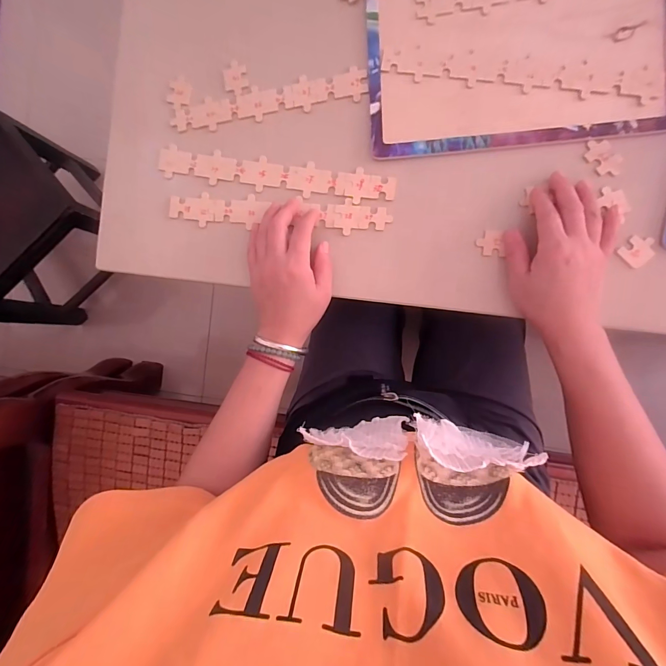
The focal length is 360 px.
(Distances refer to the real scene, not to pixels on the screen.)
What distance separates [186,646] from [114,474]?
56.5 cm

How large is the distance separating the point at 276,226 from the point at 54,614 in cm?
33.9

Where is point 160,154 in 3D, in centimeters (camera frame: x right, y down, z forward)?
(-20.0, -20.7, 41.7)

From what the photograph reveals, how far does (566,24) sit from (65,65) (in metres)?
1.39

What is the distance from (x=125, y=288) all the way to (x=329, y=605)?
1066 mm

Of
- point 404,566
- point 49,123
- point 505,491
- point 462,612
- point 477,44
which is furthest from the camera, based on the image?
point 49,123

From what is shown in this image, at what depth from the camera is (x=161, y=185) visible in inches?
16.35

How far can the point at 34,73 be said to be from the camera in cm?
106.3

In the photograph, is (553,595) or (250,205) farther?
(250,205)

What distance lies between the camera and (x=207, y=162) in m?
0.41

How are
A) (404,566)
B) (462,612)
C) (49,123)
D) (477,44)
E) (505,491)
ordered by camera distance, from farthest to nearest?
(49,123) > (477,44) > (505,491) > (404,566) > (462,612)

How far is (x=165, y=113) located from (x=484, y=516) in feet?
1.65

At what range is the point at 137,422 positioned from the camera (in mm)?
613

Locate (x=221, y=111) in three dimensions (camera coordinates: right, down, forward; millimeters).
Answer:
(-126, -250, 404)

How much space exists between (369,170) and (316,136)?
0.230ft

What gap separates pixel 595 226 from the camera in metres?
0.33

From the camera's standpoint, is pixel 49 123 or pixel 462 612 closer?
pixel 462 612

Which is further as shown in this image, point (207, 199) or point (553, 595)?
point (207, 199)

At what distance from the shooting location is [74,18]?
1.08 metres

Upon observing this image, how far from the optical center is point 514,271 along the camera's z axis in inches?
13.61

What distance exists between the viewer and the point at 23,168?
2.224ft

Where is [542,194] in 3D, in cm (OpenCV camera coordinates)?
(20.3, -13.4, 34.8)

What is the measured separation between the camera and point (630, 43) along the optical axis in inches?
13.67
